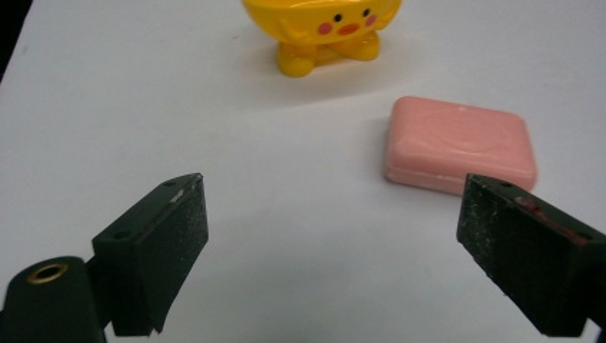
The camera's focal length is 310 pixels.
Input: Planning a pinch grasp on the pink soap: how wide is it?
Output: 2.9 inches.
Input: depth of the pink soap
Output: 6.6 inches.
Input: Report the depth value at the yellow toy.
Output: 7.9 inches.
